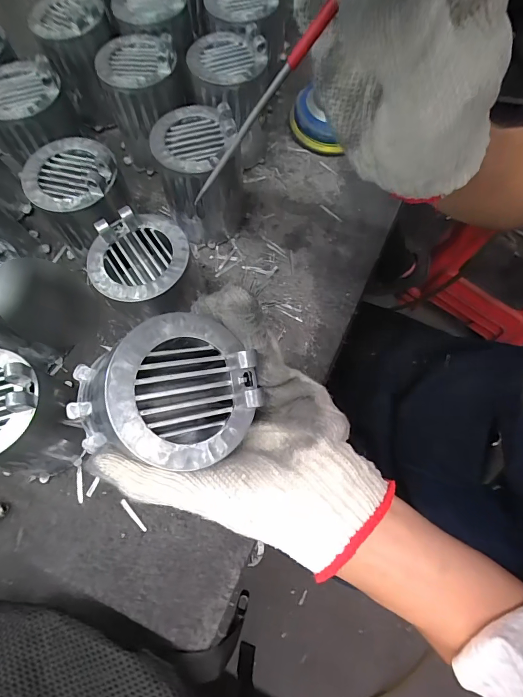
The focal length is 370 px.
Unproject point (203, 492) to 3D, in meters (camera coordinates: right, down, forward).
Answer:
(-0.032, 0.080, 0.205)

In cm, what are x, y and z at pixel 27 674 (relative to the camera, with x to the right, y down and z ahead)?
(-16.5, 23.0, 26.0)

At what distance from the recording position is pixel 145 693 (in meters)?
0.264

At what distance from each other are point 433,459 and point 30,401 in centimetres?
39.6

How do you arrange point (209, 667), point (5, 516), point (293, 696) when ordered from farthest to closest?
point (293, 696) → point (5, 516) → point (209, 667)

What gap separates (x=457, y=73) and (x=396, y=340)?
43.5 centimetres

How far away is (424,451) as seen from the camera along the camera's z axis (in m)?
0.425

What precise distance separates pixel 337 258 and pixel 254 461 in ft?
1.005

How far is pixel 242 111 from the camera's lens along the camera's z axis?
16.62 inches

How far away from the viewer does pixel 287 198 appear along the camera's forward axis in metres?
0.479

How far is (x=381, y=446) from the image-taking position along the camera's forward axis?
466 mm

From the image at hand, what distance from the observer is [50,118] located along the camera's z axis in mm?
389

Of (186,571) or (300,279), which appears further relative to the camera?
(300,279)

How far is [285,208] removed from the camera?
0.474 m

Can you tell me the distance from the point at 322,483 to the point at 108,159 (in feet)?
1.078

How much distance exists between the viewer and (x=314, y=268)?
0.441 metres

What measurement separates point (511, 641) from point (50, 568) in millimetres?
355

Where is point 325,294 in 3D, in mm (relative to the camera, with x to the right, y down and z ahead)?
(74, -63, 428)

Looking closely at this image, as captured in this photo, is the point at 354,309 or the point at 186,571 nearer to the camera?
the point at 186,571

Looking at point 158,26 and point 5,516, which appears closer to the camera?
point 5,516

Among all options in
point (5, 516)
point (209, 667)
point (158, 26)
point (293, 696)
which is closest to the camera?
point (209, 667)

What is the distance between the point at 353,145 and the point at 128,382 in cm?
17.2

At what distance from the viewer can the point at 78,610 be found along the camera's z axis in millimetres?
323
